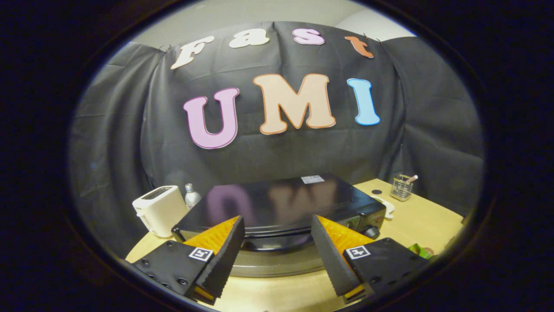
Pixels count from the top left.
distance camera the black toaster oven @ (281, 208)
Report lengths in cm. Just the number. 20.9
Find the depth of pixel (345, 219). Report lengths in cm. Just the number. 15.8
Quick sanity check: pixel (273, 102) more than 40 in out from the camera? no
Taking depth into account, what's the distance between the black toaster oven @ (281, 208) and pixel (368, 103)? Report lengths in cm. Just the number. 75.8
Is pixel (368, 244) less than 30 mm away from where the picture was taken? no
